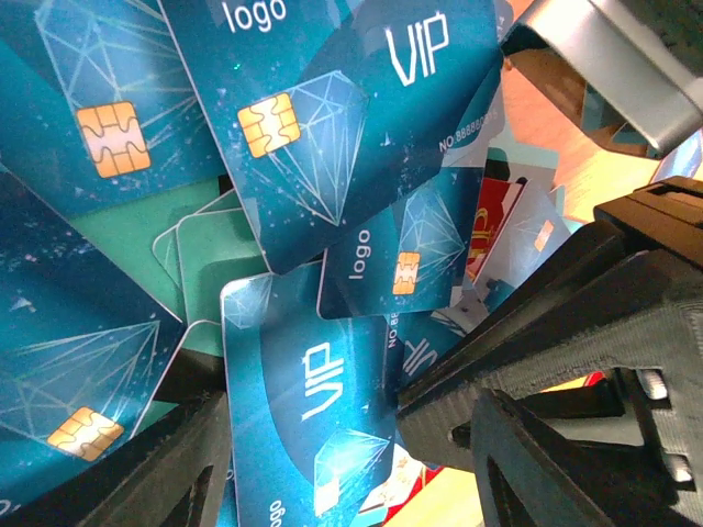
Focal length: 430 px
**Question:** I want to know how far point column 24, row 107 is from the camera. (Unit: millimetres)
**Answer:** About 61 millimetres.

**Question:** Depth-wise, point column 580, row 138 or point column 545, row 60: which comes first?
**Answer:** Point column 545, row 60.

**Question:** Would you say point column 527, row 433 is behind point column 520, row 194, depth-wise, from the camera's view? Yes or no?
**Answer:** No.

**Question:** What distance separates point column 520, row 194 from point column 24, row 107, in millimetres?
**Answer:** About 131 millimetres.

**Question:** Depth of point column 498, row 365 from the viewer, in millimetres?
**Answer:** About 103 millimetres.

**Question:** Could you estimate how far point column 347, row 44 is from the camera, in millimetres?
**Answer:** About 86 millimetres.

